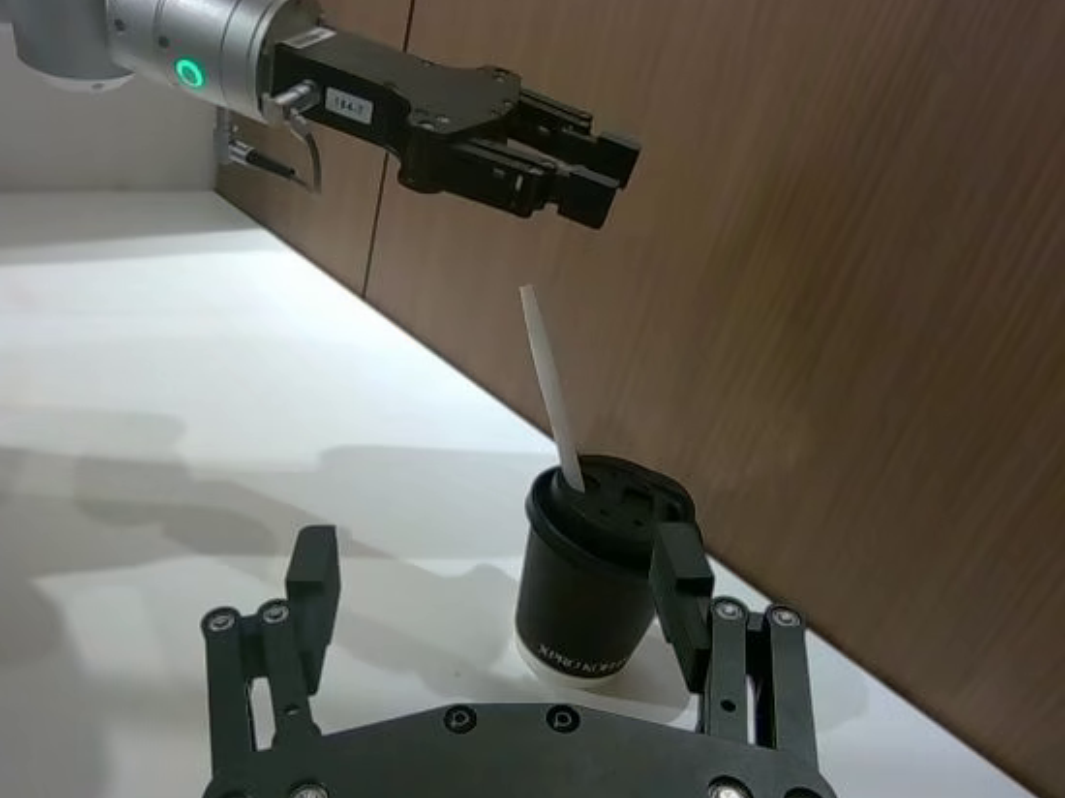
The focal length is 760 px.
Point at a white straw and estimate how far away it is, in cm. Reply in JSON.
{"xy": [576, 475], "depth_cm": 38.2}
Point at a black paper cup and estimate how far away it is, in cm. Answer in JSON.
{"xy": [585, 611], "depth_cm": 37.1}
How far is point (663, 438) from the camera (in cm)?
55.1
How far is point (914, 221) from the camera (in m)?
0.400
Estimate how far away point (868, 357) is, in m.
0.431
